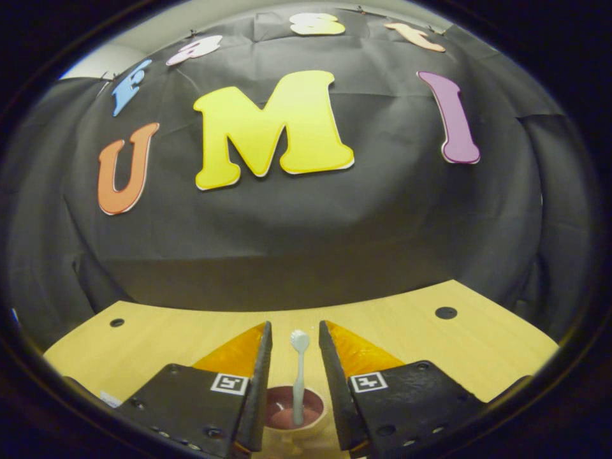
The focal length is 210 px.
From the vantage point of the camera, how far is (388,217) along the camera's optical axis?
1.448 feet

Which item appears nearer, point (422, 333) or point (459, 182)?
point (422, 333)

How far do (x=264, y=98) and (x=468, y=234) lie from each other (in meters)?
0.66

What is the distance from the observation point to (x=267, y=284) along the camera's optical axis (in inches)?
18.52

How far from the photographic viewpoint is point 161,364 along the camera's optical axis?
22.5 cm

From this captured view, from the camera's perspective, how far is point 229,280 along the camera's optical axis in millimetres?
466

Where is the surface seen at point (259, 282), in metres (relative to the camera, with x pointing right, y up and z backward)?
(-0.107, -0.140, -0.469)

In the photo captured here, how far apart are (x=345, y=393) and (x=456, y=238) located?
56.9 cm

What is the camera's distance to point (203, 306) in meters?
0.48

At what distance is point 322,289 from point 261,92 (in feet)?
1.89

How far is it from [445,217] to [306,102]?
0.46 metres

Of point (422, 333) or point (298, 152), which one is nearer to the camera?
point (422, 333)

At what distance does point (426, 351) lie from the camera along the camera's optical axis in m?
0.26

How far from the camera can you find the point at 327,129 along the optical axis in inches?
16.41

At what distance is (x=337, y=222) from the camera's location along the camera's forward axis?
442 millimetres

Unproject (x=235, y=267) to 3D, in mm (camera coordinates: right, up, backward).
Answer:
(-162, -97, -459)

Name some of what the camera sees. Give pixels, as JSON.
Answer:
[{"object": "cup", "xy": [294, 411]}, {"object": "toothbrush", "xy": [299, 376]}]
